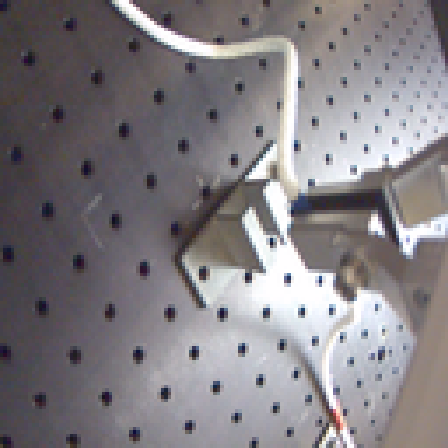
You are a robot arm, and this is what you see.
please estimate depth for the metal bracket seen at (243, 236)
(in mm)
195 mm.
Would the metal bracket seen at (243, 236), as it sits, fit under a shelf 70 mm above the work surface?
Yes.
